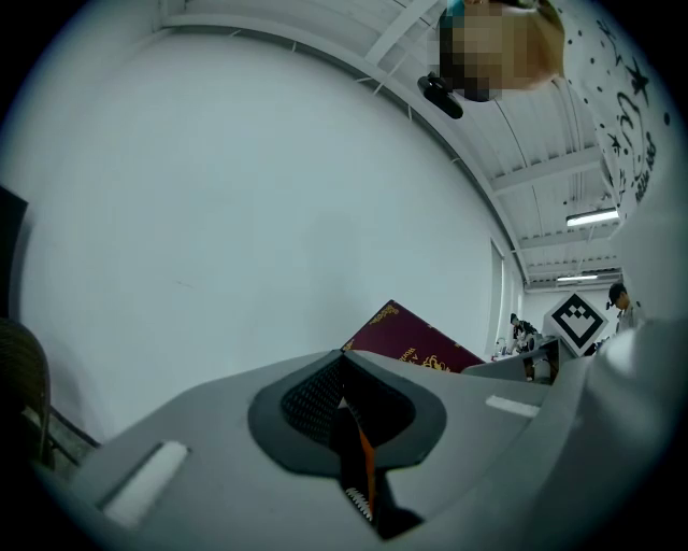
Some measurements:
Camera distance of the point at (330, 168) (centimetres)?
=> Roughly 58.7 centimetres
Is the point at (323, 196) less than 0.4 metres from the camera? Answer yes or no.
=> No
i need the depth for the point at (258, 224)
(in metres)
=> Roughly 0.453 metres
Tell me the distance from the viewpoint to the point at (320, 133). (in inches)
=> Roughly 22.8 inches
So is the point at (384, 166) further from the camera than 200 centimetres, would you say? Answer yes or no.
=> No
